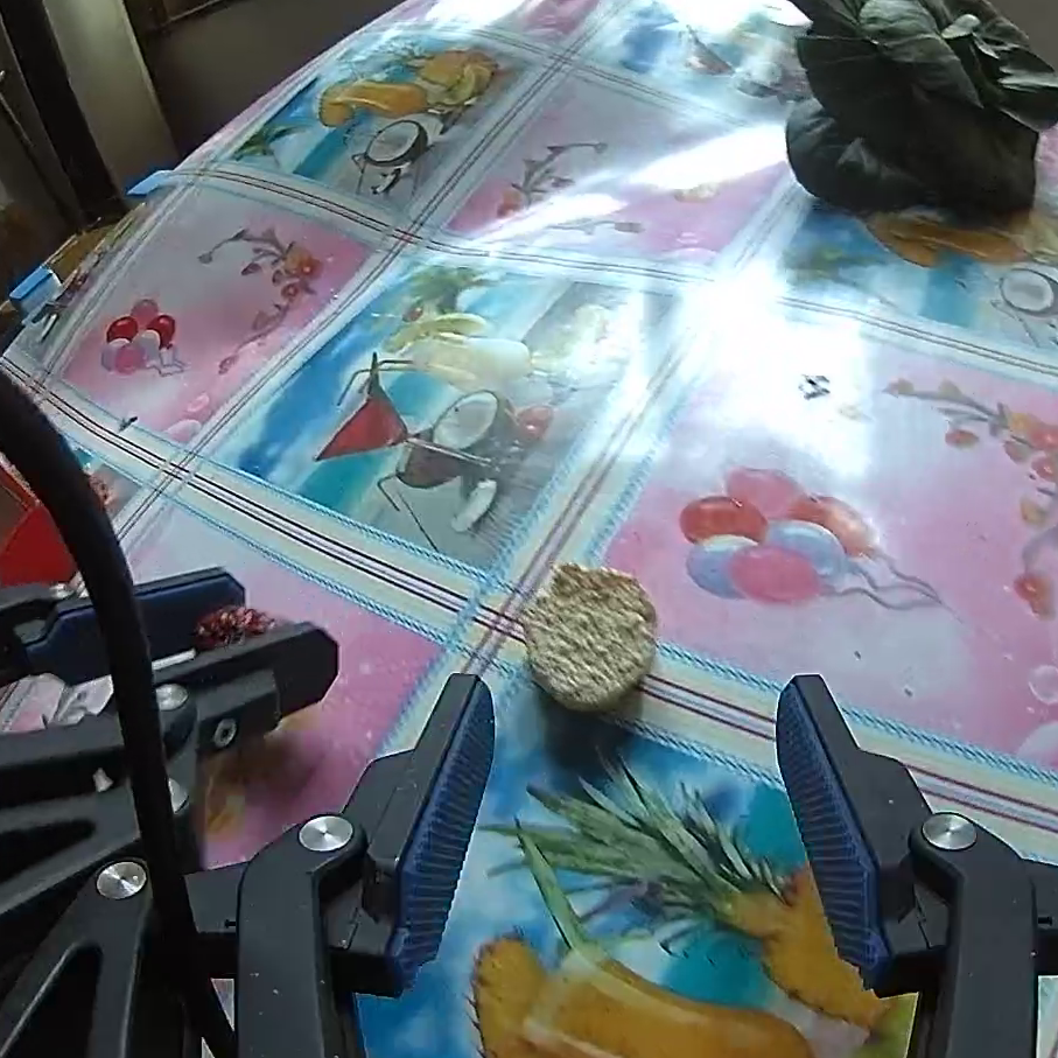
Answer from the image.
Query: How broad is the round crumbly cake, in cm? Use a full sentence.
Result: Side to side, the width of the round crumbly cake is about 2.7 centimeters.
